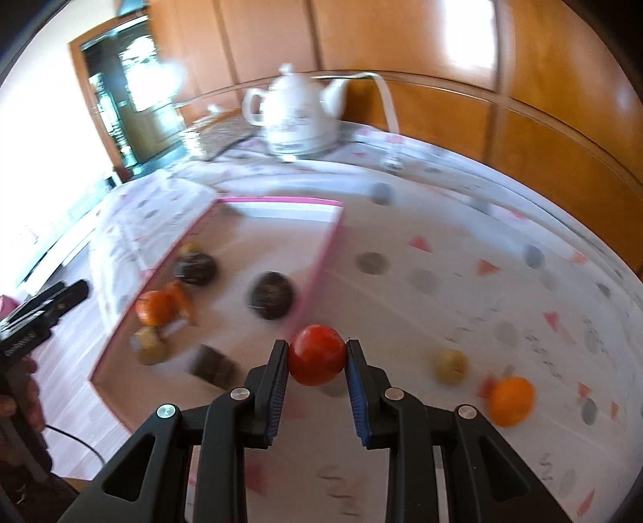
The small red tomato-like fruit located at (318, 351) is roughly 3 cm across.
The camera depth at the small red tomato-like fruit located at (318, 351) is 11 cm.
The orange located at (512, 400) is at a depth of 12 cm.
